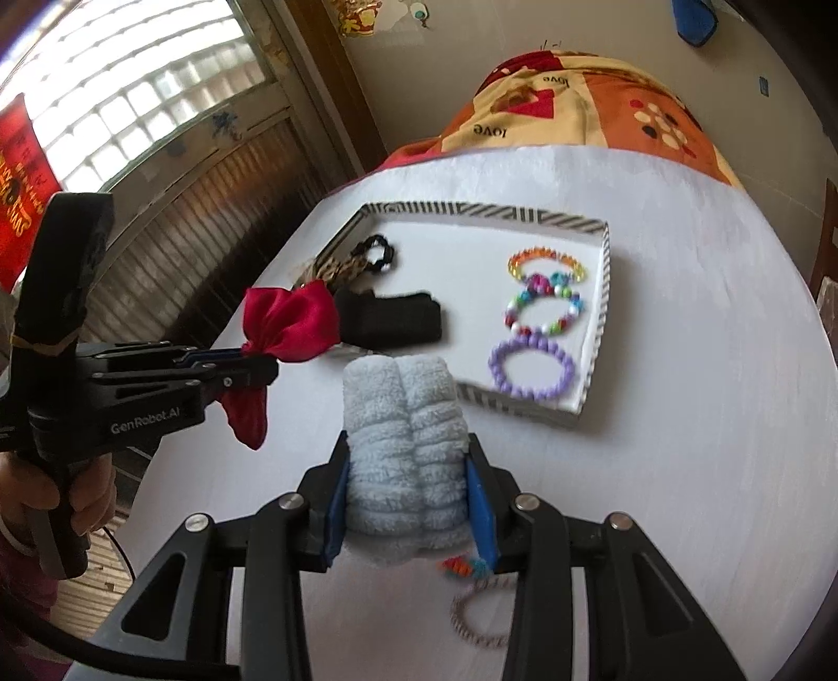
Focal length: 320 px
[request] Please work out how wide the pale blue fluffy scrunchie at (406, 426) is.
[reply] 3.8cm
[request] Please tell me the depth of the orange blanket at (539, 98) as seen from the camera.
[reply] 40.1cm
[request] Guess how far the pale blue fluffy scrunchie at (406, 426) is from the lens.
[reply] 10.7cm
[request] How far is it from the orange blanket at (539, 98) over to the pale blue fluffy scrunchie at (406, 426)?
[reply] 62.7cm
